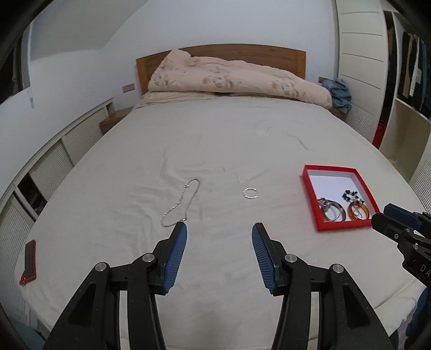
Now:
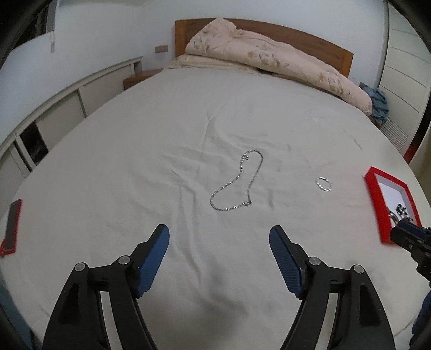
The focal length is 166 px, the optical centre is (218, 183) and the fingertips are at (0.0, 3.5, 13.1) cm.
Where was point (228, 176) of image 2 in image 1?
[172, 203]
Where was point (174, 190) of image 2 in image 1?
[138, 218]
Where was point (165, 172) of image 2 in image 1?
[132, 206]
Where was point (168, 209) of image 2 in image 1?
[135, 232]
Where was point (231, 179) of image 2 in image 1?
[174, 205]
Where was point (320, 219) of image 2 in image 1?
[241, 222]
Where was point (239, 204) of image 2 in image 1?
[179, 220]
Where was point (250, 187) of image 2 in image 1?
[187, 208]
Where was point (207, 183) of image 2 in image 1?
[159, 210]
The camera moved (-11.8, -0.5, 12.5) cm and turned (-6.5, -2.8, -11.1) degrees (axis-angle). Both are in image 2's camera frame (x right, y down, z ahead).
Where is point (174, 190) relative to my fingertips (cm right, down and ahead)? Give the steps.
Match in image 1: (138, 218)
Lens distortion: too large to triangulate
Estimated depth ≈ 26.8 cm
Right of the camera ≈ -7.4 cm
Down from the camera ≈ 1.3 cm
From the fingertips = (right, down, depth) - fingertips = (-7.4, 1.3, 26.8) - (0.0, 3.5, 13.1) = (-7.4, -2.2, 13.7) cm
Would closing now pinch that exact spot? no
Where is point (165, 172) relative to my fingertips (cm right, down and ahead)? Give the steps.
Match in image 1: (132, 206)
Lens distortion: too large to triangulate
Estimated depth ≈ 29.5 cm
Right of the camera ≈ -9.7 cm
Down from the camera ≈ -2.0 cm
From the fingertips = (right, down, depth) - fingertips = (-9.7, -2.0, 29.5) - (0.0, 3.5, 13.1) = (-9.7, -5.5, 16.4) cm
Would closing now pinch that exact spot? no
